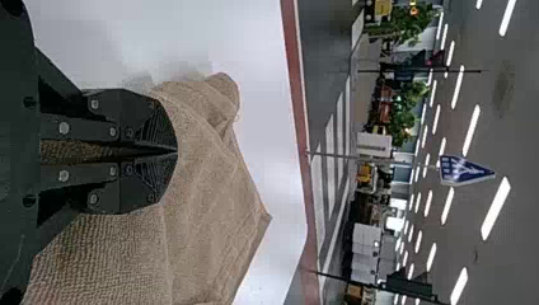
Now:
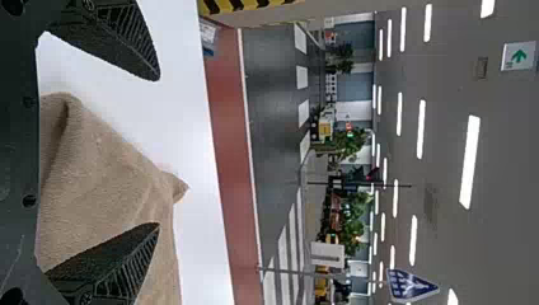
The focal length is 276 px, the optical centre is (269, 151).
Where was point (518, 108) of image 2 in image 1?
out of view
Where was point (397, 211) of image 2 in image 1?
[456, 101]
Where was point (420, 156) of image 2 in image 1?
[503, 33]
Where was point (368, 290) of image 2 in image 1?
[409, 179]
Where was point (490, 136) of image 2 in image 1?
out of view
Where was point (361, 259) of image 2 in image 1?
[407, 151]
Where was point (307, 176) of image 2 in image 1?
[357, 63]
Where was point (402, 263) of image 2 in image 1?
[452, 154]
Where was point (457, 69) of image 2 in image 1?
out of view
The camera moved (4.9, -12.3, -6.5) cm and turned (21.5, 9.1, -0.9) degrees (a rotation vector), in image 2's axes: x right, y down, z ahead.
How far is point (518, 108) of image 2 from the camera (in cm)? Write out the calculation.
Match in image 1: out of view, so can't triangulate
Estimated depth ~ 265.5 cm
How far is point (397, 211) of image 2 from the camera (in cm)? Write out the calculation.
Match in image 1: (456, 101)
Lens distortion: small
Corrected for the turn = (456, 101) rotated by (-21.5, -9.1, 0.9) degrees = (398, 208)
Shift in y = 208 - 211 = -3 px, too small to triangulate
Estimated depth ~ 821.3 cm
